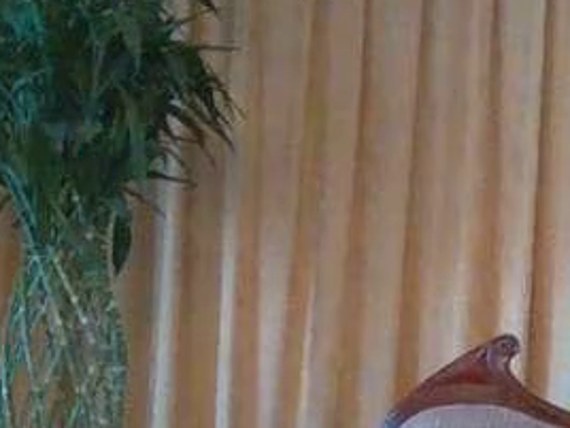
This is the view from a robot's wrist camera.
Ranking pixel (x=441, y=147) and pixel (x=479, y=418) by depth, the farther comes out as pixel (x=441, y=147).
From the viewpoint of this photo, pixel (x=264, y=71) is 8.6 feet away.
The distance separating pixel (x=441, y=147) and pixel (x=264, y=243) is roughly 2.0 feet.
